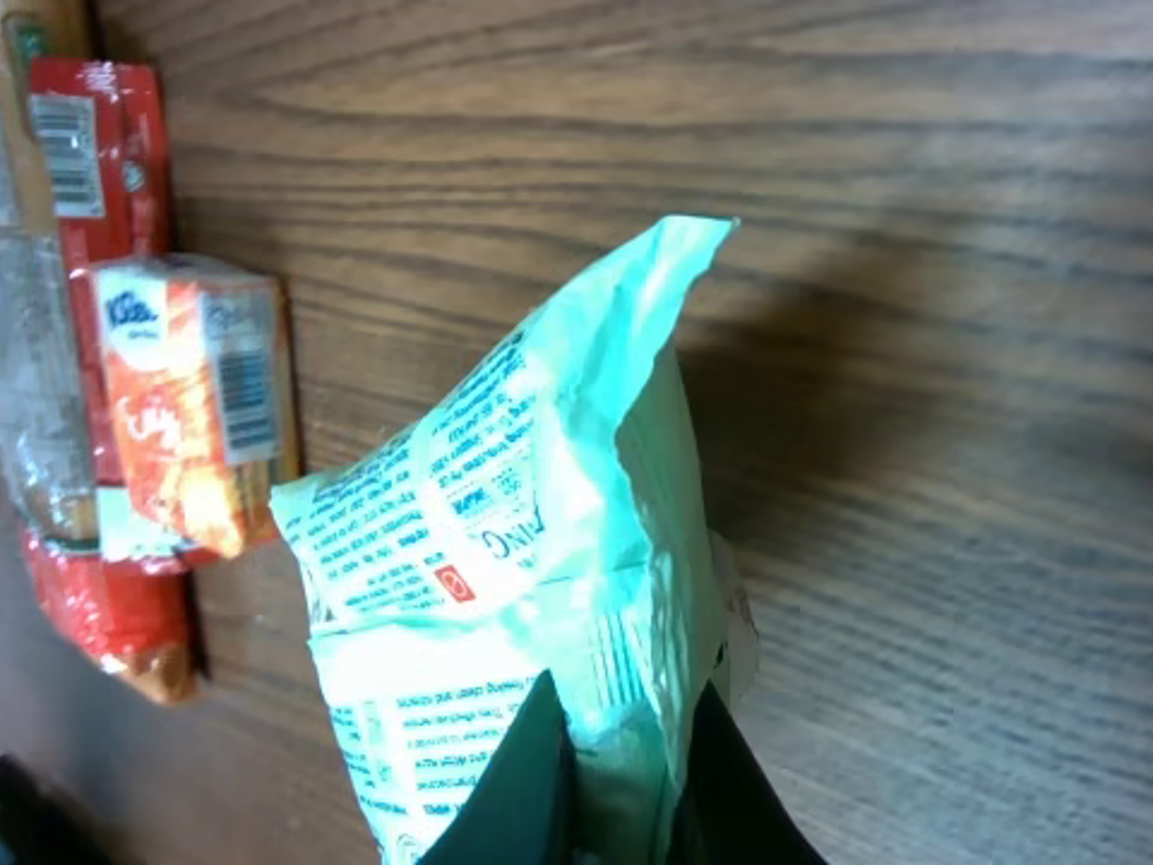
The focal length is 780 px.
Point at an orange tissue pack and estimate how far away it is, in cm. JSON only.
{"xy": [190, 313], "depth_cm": 18.9}
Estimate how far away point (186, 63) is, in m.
0.209
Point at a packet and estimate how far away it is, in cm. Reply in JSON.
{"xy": [546, 500], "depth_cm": 7.6}
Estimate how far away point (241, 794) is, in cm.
30.1
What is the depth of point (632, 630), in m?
0.073
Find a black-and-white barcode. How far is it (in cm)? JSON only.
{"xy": [61, 111], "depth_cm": 21.5}
